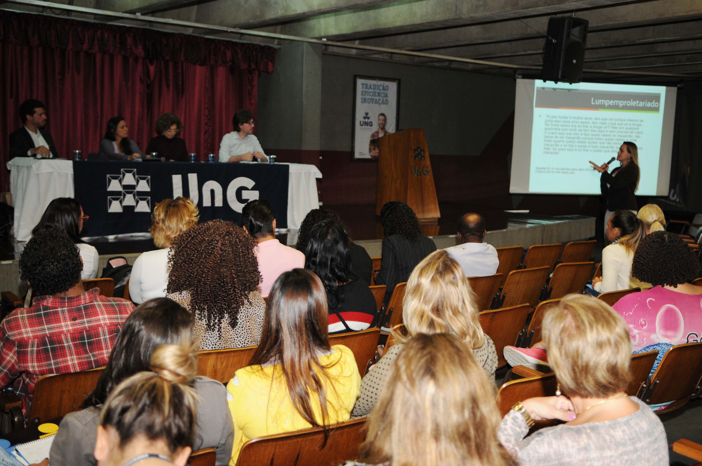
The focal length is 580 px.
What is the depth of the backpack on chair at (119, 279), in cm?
371.1
